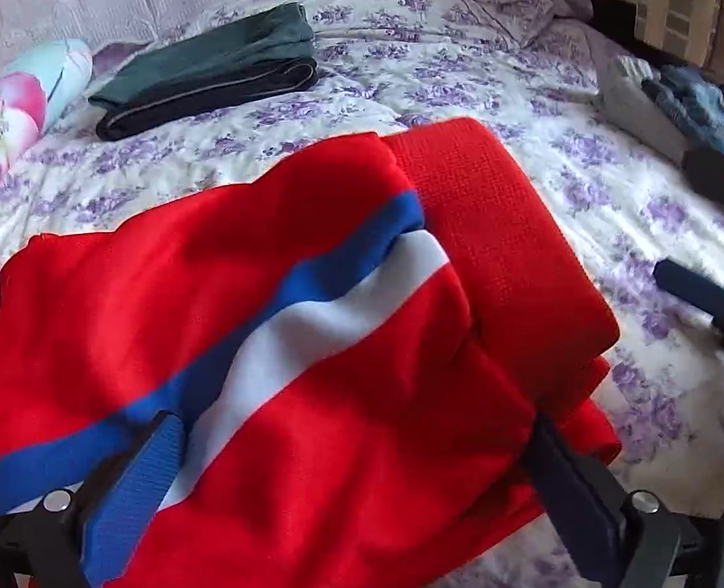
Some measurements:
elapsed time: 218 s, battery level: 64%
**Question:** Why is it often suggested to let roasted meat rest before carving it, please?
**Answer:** Resting helps the meat keep more of its juices when it is cut.

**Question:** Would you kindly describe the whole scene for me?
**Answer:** A red garment with a blue and a white stripe lies in front of a gripper on a bed with a purple floral cover. Behind it is a folded stack of dark green and black cloth, with a colourful item at the left edge and more fabric at the right.

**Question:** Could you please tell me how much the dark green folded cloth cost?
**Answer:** I can't tell what it cost from a photo.

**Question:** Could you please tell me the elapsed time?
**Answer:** 218 seconds.

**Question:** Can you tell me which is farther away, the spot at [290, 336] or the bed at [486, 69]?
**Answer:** The bed is more distant.

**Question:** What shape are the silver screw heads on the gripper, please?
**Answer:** They are round.

